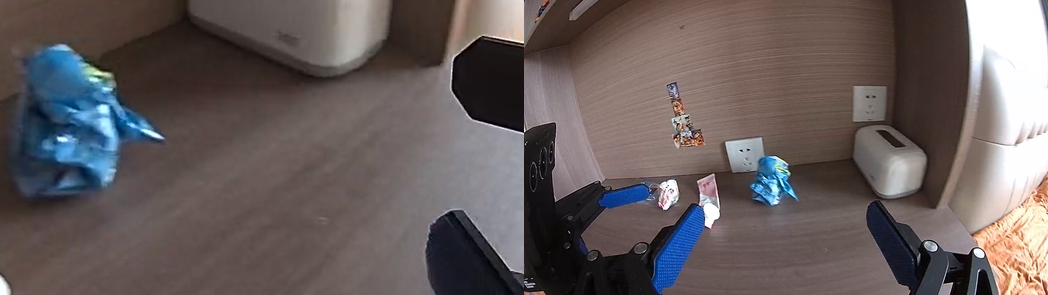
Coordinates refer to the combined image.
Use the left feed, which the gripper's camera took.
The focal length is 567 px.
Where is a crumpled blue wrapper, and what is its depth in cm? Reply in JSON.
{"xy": [67, 125], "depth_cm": 30.9}
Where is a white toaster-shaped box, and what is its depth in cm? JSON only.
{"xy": [288, 8], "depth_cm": 44.3}
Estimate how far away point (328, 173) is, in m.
0.36
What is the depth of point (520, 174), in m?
0.34
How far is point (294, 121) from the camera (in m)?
0.41
